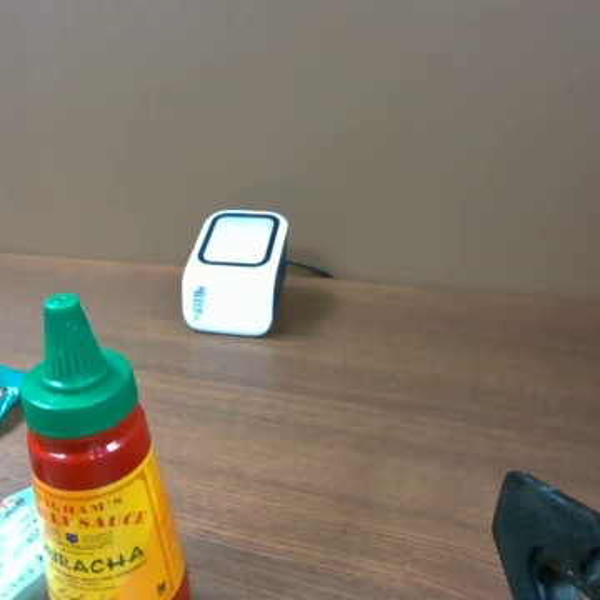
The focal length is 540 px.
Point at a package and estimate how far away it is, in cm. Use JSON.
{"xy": [4, 557], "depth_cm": 26.1}
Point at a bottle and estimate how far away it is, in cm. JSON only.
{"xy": [112, 540], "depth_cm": 19.7}
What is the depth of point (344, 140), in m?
0.575
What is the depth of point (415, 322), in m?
0.541
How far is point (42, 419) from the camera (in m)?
0.180
